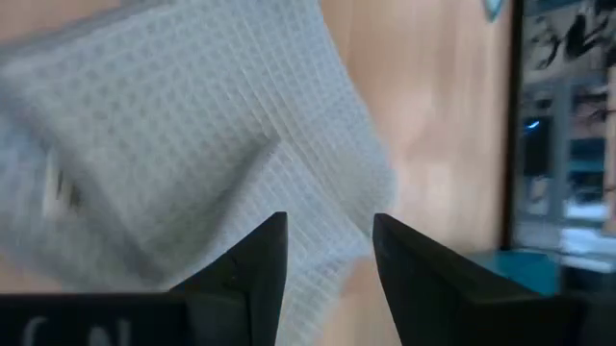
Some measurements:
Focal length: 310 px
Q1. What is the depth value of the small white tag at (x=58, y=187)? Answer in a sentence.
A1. The distance from the camera to the small white tag at (x=58, y=187) is 12.0 centimetres.

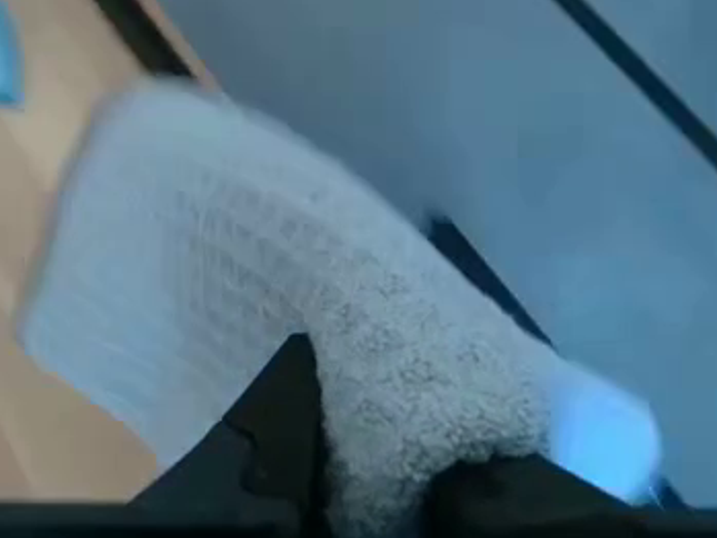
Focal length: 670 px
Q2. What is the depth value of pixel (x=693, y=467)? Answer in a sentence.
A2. The distance from the camera to pixel (x=693, y=467) is 136.1 centimetres.

